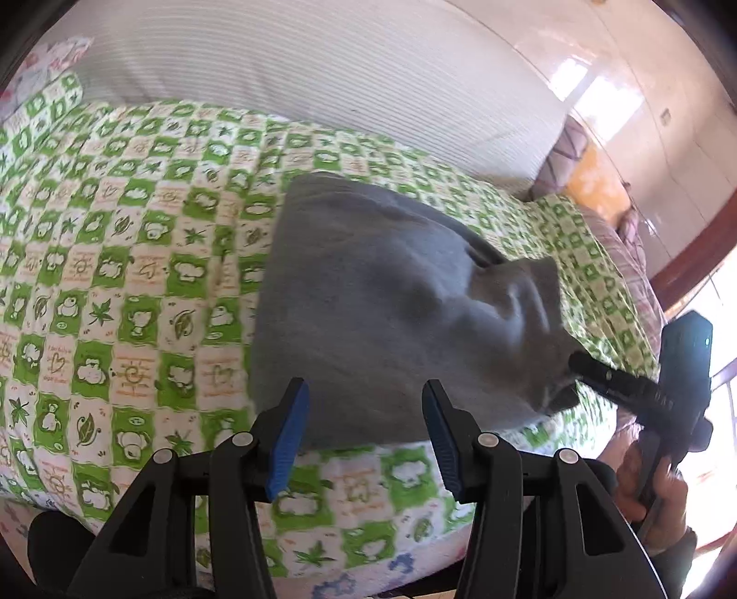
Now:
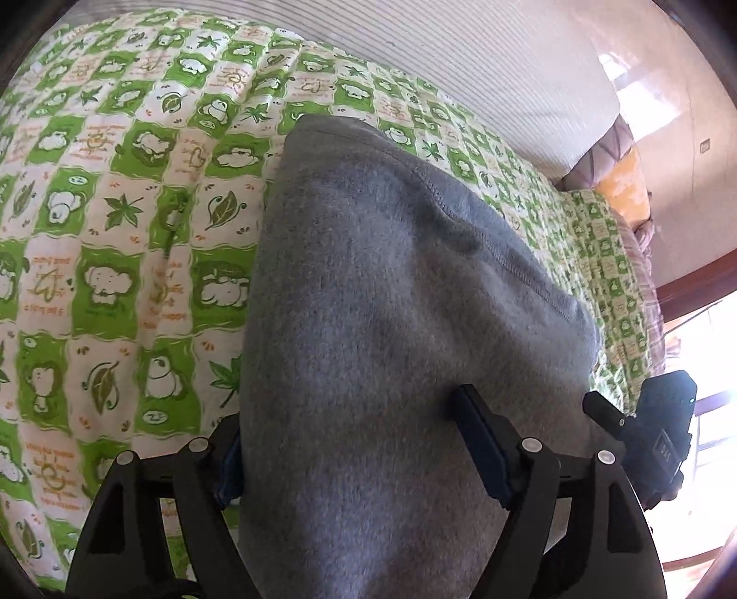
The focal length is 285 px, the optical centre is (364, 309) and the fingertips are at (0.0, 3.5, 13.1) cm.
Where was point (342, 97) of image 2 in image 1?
[319, 163]
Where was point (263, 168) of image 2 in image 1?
[274, 214]
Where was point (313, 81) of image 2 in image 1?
[299, 154]
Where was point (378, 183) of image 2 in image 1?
[336, 210]
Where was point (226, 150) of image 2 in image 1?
[251, 204]
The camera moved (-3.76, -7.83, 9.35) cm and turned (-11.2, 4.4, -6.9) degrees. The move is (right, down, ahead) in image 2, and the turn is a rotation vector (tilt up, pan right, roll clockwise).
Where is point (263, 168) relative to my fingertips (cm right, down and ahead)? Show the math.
Same point in image 1: (274, 214)
Lens distortion: too large to triangulate
Depth ~ 15.4 cm
Right of the camera ~ -6.3 cm
Down from the camera ~ -8.8 cm
From the fingertips = (right, down, depth) - fingertips = (-6.3, -8.8, 15.4) - (0.0, 3.5, 13.1) = (-6.3, -12.3, 2.3) cm
Would the fingertips close on that exact spot? no
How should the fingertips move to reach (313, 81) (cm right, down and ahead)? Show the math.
Same point in image 1: (299, 154)
Lens distortion: too large to triangulate
Depth ~ 18.6 cm
Right of the camera ~ -4.4 cm
Down from the camera ~ -19.8 cm
From the fingertips = (right, down, depth) - fingertips = (-4.4, -19.8, 18.6) - (0.0, 3.5, 13.1) = (-4.4, -23.3, 5.5) cm
Would the fingertips close on that exact spot? no
